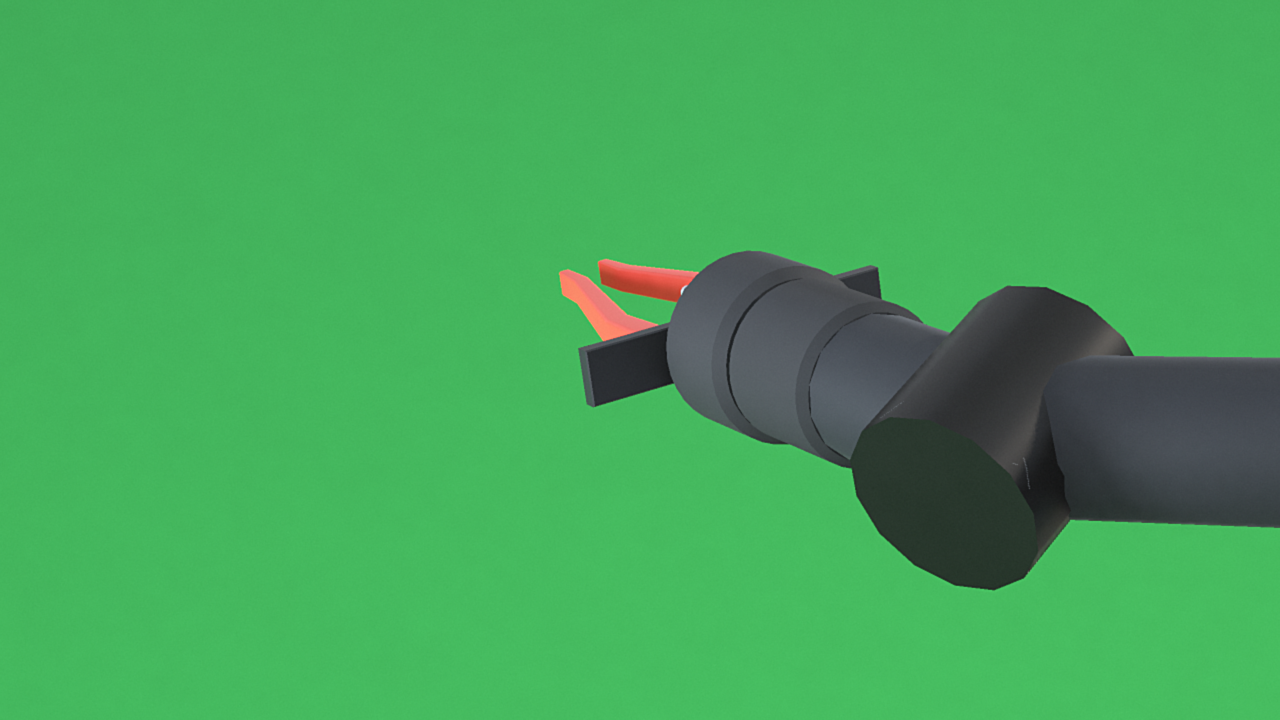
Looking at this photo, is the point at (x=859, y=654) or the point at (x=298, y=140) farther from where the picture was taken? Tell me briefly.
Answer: Farther: the point at (x=298, y=140)
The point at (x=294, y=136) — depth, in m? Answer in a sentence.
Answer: The depth is 3.2 metres.
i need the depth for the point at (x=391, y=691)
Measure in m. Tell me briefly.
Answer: 2.6 metres, roughly.
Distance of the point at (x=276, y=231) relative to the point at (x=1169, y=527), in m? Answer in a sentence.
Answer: That's roughly 1.0 metres.
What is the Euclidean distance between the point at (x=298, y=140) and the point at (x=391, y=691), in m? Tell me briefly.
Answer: Around 0.8 metres, point to point.
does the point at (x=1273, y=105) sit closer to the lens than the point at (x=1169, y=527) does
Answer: no
